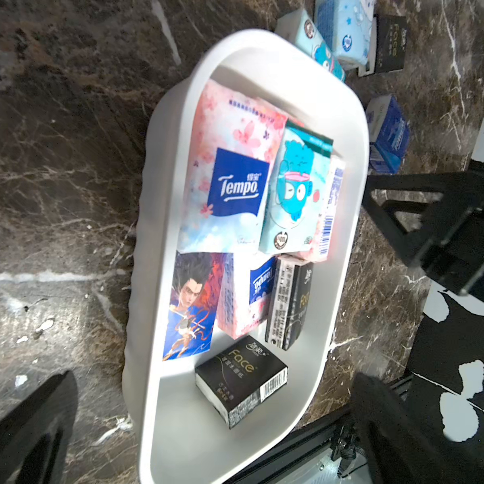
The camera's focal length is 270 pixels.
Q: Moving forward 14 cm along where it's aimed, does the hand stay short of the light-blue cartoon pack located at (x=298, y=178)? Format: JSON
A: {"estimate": false}
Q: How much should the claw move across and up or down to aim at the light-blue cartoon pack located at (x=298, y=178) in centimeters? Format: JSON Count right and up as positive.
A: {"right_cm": 4.6, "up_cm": 4.4}
